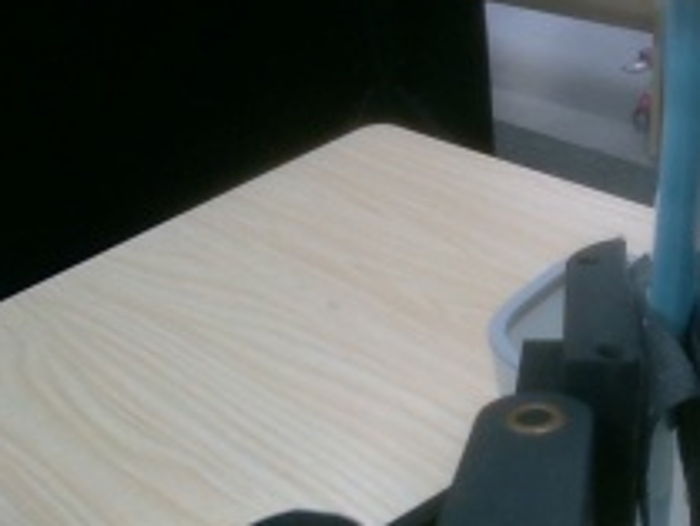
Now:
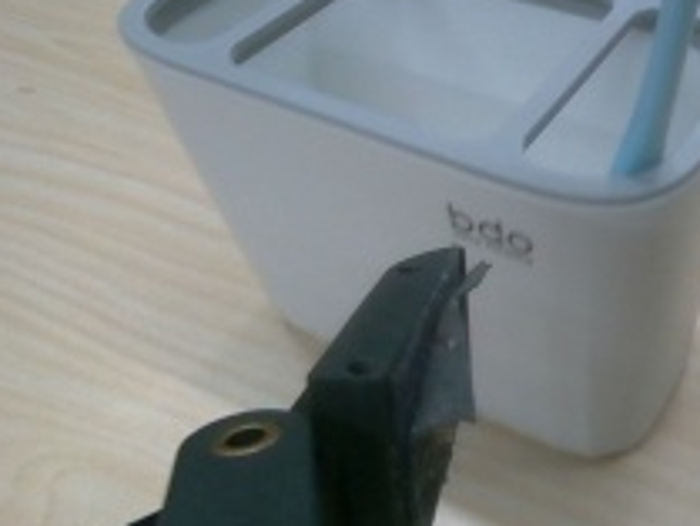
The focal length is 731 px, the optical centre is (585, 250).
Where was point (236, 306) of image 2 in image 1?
hidden
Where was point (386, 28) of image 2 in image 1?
hidden
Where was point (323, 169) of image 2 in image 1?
hidden
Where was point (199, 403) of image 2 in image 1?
out of view
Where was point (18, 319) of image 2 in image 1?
[334, 504]
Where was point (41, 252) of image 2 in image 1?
[348, 448]
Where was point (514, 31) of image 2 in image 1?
out of view
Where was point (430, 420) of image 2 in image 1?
on the gripper
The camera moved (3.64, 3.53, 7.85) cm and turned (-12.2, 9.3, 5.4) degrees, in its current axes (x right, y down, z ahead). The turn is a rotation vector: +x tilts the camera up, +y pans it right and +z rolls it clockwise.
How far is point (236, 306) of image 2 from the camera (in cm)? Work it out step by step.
In image 1: hidden, so can't triangulate
Depth by eye ≈ 25.7 cm
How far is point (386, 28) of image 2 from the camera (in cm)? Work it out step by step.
In image 1: hidden, so can't triangulate
Depth by eye ≈ 21.6 cm
